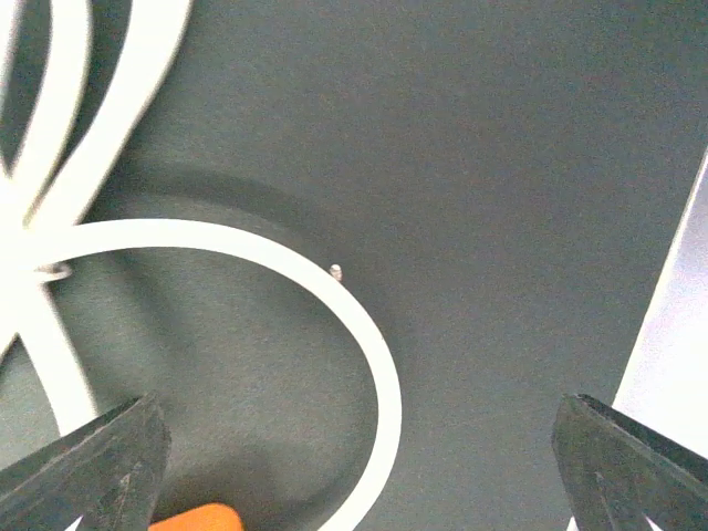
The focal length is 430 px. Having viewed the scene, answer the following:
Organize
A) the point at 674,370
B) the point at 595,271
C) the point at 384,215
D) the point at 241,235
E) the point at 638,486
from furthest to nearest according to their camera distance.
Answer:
the point at 674,370 → the point at 595,271 → the point at 384,215 → the point at 241,235 → the point at 638,486

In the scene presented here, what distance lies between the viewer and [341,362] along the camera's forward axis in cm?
14.4

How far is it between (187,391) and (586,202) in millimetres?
153

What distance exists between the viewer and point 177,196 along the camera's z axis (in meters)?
0.13

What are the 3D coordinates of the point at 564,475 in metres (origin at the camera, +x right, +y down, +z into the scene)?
(0.045, 0.044, 0.090)

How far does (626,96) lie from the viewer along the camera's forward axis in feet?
0.51

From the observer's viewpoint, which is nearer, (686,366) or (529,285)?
(529,285)

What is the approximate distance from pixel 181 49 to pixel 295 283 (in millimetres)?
76

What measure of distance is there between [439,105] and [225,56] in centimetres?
6.8

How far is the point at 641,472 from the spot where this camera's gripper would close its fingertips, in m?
0.05

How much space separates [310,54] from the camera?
129 mm

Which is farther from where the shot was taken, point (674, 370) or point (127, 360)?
point (674, 370)

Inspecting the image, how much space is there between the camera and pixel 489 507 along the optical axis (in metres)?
0.17

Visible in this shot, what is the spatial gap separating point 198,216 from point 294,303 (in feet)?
0.13

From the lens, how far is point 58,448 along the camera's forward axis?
6.7cm

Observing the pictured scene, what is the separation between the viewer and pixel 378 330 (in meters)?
0.15

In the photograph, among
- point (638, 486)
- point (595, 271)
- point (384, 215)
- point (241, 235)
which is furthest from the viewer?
point (595, 271)

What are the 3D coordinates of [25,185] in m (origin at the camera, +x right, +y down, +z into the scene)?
(-0.081, -0.021, 0.108)

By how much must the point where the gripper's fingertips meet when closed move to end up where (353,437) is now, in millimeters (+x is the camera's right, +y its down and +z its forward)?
(-1, 25, 53)

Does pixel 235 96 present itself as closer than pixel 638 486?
No

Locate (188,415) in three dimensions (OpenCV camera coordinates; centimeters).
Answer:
(-5.0, 4.6, 13.4)

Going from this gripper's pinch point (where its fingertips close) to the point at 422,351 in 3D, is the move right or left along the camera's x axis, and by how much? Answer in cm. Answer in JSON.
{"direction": "right", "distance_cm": 2.2}

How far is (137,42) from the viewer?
11.0cm

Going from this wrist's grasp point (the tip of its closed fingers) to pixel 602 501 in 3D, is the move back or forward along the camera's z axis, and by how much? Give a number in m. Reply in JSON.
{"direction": "back", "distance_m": 0.017}

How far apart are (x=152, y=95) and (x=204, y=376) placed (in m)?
0.09

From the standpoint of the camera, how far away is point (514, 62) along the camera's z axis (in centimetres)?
14.5

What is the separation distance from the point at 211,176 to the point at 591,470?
0.12 meters
